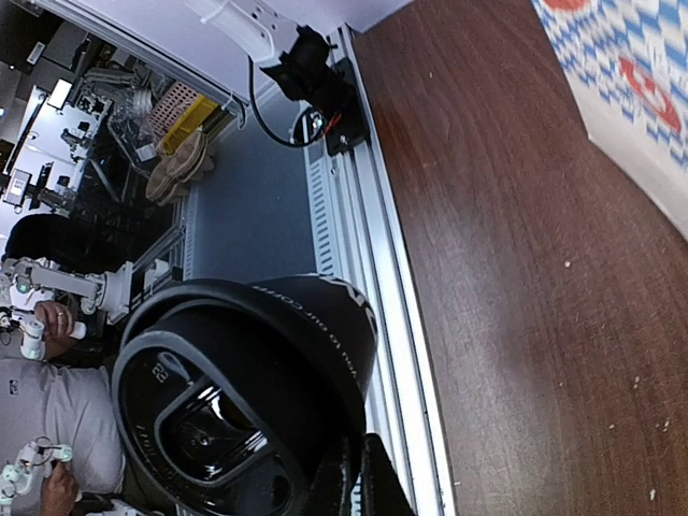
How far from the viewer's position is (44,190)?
7.523 feet

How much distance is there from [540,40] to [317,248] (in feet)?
1.31

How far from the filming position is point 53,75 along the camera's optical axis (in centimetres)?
278.4

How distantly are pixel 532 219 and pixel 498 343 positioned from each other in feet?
0.40

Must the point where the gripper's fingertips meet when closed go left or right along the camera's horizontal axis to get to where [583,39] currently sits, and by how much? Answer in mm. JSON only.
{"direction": "right", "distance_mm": 146}

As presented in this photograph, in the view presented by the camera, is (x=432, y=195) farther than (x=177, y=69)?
No

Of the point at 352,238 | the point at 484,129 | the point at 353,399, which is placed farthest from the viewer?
the point at 352,238

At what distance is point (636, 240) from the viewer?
0.824 ft

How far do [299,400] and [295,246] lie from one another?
43.8cm

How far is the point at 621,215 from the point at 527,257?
0.332 feet

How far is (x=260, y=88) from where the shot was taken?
0.70 metres

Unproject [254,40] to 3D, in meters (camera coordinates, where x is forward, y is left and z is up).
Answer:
(0.380, 0.115, 0.261)

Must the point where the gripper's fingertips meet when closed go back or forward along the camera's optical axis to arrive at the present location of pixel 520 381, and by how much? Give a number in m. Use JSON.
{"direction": "forward", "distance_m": 0.196}

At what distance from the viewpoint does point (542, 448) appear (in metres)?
0.26

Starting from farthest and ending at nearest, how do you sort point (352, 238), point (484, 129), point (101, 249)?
point (101, 249), point (352, 238), point (484, 129)

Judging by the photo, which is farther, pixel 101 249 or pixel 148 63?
pixel 101 249

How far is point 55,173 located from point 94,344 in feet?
9.55

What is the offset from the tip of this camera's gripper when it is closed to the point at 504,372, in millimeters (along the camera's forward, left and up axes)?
(208, -140, -52)

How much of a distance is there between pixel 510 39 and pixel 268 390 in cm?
48.8

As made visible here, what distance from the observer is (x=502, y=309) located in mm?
318

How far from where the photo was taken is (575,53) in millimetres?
192

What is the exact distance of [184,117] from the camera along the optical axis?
0.82 m

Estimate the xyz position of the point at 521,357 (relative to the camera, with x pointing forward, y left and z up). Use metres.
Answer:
(0.294, -0.155, -0.091)

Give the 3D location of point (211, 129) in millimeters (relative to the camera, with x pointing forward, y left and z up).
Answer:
(835, 346, 316)

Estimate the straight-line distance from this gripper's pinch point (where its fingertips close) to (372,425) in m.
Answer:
0.30

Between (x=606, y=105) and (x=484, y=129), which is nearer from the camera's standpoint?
(x=606, y=105)

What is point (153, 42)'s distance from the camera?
561mm
